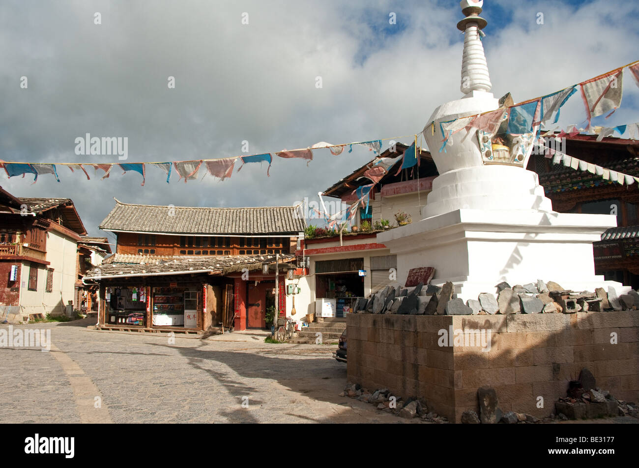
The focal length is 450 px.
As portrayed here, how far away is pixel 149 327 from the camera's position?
77.5 feet

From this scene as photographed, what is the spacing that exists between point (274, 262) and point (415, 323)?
50.9ft

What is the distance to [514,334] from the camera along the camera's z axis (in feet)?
19.0

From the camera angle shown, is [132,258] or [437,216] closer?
[437,216]

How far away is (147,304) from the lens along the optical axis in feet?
77.9

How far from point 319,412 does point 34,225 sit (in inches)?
1057

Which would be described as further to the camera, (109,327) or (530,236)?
(109,327)

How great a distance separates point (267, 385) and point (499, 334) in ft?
16.9

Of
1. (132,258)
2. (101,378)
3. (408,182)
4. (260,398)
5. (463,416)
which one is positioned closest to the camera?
(463,416)

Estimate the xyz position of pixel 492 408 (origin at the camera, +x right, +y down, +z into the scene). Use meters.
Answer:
(2.14, 2.15, 5.54)

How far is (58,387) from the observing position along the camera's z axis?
8.88 meters

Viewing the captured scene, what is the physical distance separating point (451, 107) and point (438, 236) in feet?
7.50

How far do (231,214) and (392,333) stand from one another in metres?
28.2

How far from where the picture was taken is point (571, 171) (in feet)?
58.5

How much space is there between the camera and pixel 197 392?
839cm

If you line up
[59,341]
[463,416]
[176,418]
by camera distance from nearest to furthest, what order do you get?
1. [463,416]
2. [176,418]
3. [59,341]

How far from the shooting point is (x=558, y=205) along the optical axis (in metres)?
18.4

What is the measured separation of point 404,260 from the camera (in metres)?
8.12

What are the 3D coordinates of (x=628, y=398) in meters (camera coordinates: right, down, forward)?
(4.27, 2.27, 6.20)

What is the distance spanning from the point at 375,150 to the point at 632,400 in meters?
6.35

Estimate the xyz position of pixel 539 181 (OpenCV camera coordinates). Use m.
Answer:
(9.12, -2.18, 18.56)

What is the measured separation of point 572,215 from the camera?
6.72m

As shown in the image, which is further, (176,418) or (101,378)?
(101,378)
